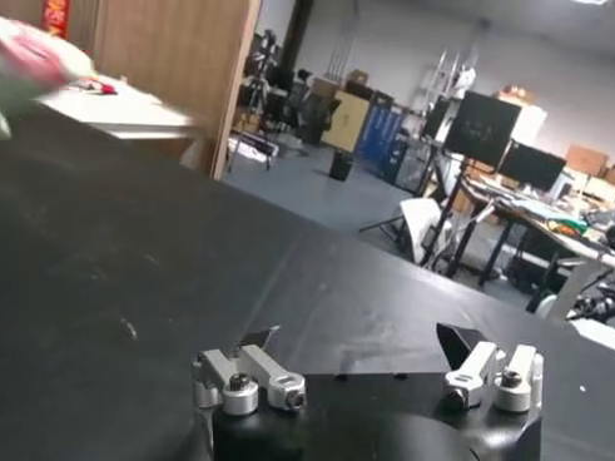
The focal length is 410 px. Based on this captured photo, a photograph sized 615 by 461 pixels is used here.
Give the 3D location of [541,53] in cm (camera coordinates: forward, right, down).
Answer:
(601.1, 357.2, -270.3)

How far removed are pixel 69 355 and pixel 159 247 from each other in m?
0.169

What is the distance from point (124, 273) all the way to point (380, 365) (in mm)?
228

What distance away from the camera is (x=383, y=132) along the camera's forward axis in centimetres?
677.3

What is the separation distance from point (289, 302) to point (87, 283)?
0.168m

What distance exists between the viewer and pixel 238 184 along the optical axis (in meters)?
3.659

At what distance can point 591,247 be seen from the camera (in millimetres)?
1392

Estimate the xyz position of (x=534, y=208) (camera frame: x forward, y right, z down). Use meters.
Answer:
(1.789, 1.030, -0.100)

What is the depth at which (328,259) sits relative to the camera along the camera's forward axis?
0.516 meters

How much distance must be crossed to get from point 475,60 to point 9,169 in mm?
6969

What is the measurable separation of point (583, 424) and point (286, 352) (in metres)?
0.278

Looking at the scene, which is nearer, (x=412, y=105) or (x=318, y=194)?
(x=318, y=194)

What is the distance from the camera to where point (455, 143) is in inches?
84.54

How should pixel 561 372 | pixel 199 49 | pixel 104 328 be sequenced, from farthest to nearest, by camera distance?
pixel 199 49, pixel 561 372, pixel 104 328

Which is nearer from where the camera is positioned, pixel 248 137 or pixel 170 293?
pixel 170 293

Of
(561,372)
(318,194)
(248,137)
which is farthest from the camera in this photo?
(248,137)

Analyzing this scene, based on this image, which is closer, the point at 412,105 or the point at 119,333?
the point at 119,333

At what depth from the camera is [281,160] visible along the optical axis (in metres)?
5.188

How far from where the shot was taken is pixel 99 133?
2.344 ft

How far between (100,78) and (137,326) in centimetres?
111.7

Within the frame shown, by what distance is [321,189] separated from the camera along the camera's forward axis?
176.16 inches

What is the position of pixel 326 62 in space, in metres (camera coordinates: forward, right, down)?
(6.761, 0.321, -2.743)

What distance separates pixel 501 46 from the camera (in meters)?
6.109
